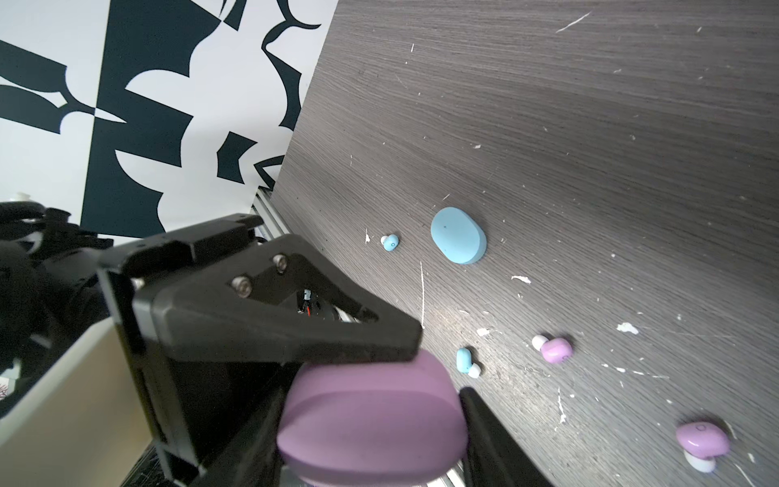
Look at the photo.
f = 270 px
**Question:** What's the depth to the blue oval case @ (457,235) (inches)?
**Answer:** approx. 10.7 inches

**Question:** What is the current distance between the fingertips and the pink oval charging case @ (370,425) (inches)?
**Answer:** approx. 0.7 inches

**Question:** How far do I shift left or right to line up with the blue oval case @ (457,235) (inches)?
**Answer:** 3.1 inches right

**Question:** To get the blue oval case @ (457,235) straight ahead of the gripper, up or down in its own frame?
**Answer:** down

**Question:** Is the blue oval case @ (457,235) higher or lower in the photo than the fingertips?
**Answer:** higher

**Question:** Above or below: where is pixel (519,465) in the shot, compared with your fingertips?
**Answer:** below

